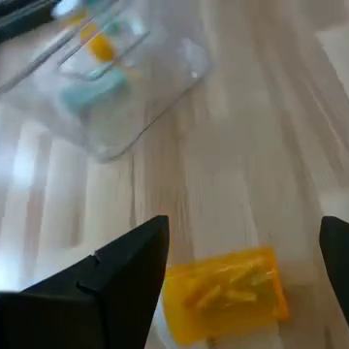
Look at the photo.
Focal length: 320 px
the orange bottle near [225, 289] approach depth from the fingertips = 50 mm
